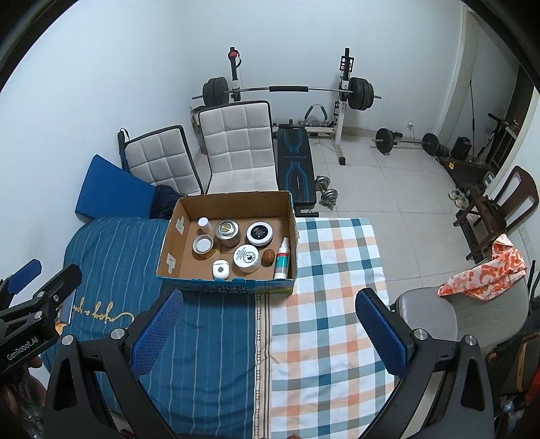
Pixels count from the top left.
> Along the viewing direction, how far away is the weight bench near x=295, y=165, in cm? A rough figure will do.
roughly 159 centimetres
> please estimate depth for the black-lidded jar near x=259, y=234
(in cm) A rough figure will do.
roughly 57 centimetres
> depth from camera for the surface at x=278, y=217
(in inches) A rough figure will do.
roughly 25 inches
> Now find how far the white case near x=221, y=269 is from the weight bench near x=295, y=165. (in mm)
roughly 1268 millimetres
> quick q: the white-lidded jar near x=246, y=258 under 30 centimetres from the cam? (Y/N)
N
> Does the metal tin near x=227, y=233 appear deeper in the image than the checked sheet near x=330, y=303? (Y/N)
Y
